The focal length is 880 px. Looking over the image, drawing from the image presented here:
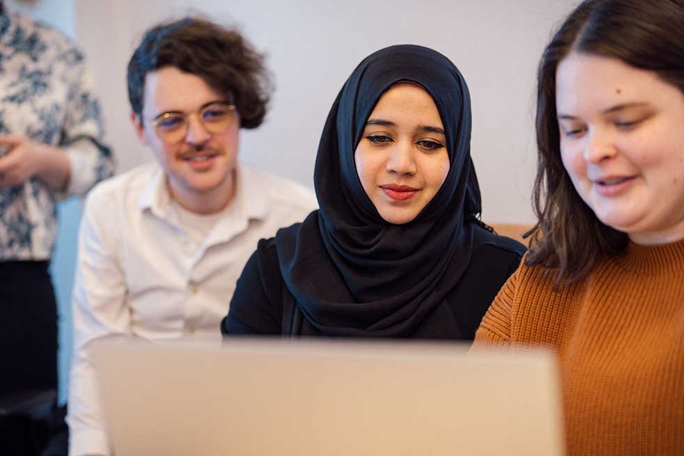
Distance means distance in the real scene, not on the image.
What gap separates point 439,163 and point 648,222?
0.51 metres

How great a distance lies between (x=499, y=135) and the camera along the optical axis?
2117mm

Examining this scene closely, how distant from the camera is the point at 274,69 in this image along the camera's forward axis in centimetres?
266

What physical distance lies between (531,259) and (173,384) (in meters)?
0.64

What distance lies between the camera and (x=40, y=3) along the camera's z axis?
111 inches

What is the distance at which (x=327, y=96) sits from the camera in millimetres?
2502

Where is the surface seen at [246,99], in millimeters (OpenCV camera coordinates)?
(-218, -295, 2017)

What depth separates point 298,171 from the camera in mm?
2621

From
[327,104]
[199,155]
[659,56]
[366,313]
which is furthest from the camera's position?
[327,104]

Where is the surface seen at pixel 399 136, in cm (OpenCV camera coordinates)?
(10, -16, 150)

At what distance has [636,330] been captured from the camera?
1073 millimetres

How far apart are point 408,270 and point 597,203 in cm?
51

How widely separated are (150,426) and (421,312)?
76 cm

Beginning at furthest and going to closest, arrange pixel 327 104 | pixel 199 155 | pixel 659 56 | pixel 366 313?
pixel 327 104
pixel 199 155
pixel 366 313
pixel 659 56

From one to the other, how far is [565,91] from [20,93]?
157 centimetres

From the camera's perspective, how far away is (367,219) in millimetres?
1592

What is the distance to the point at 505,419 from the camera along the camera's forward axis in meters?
0.70

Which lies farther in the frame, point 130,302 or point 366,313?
point 130,302

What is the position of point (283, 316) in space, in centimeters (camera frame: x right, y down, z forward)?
(-11, 16, 161)

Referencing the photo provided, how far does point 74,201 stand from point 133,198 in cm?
88

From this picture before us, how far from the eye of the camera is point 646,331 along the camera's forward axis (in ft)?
3.49

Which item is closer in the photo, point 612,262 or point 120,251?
point 612,262

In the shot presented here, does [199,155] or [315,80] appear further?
[315,80]
